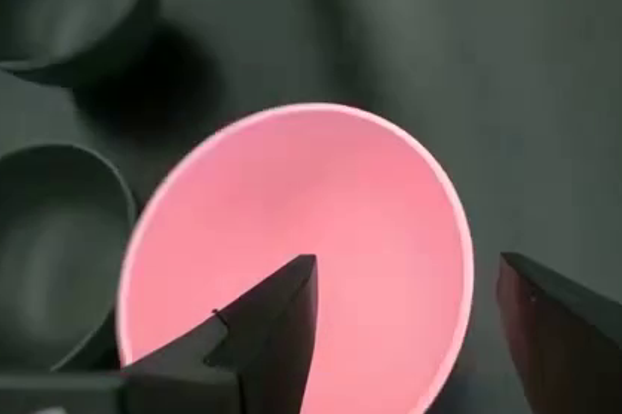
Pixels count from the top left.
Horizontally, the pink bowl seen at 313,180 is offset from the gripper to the left.
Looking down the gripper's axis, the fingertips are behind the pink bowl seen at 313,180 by 14 centimeters.
